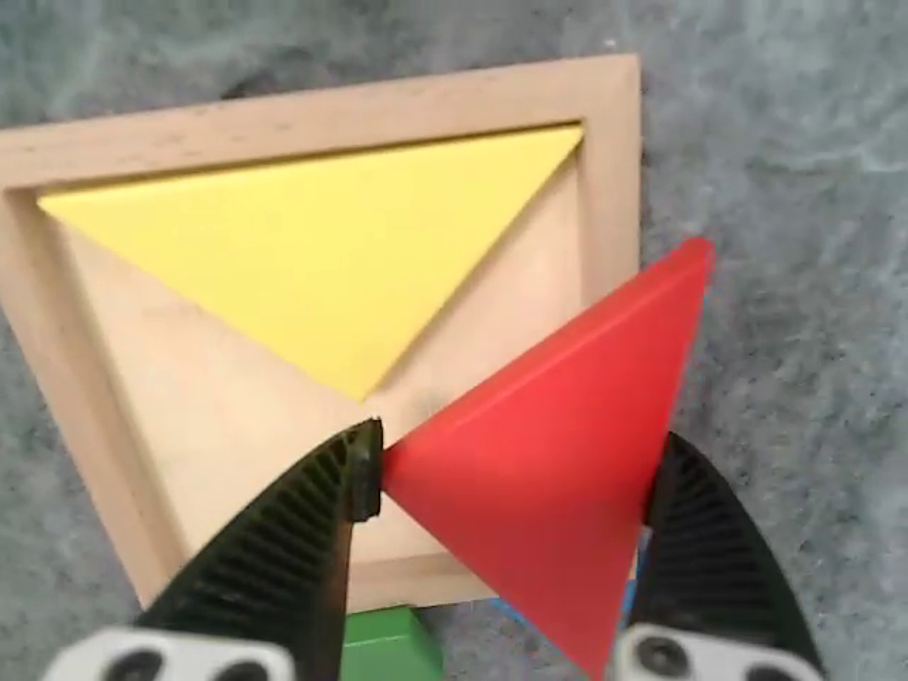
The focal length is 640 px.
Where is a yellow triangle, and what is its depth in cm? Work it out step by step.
Position in the image: (328, 256)
Edge pixels: (309, 158), (339, 391)
Size in the image = sqrt((339 - 309)^2 + (391 - 158)^2) = 235 px
Actual size ≈ 4.9 cm
Depth = focal length * actual size / size in the image = 640 * 4.9 / 235 = 13.3 cm
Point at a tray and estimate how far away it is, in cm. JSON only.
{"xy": [285, 119], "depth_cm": 11.8}
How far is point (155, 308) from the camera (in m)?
0.138
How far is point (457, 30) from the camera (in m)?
0.121
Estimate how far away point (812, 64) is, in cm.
13.0
